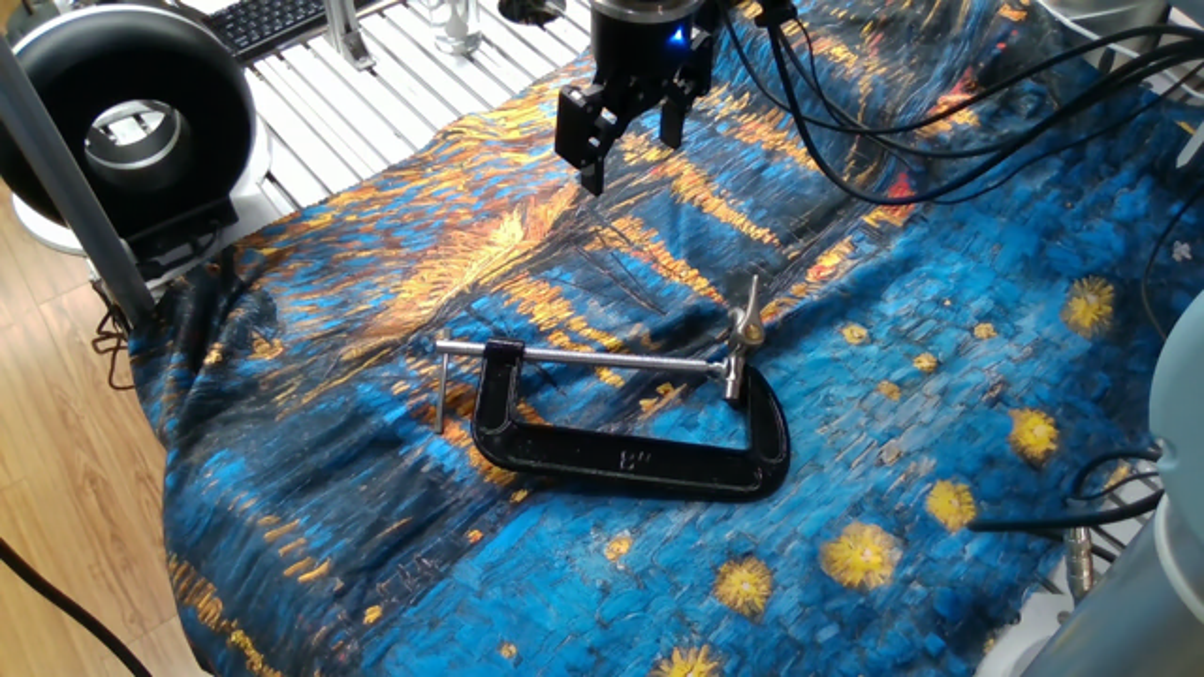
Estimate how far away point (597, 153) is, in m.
0.685
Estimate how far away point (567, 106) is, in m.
0.652
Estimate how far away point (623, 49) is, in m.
0.624
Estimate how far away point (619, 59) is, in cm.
63.1
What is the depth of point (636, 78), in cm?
66.2
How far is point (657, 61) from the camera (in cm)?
62.9
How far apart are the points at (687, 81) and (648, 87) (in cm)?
7.3
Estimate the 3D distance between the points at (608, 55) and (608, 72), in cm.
1.4
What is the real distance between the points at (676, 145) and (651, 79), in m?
0.094
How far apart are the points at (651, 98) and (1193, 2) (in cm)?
39.4
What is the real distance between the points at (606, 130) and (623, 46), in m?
0.074
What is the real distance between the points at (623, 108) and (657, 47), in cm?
6.1
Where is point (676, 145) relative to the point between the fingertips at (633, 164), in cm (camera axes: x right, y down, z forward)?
3.8, -1.8, 1.0
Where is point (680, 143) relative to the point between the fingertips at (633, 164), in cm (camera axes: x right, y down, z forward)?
4.1, -2.0, 0.9
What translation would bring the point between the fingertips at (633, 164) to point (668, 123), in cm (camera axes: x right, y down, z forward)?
3.1, -3.6, 0.3
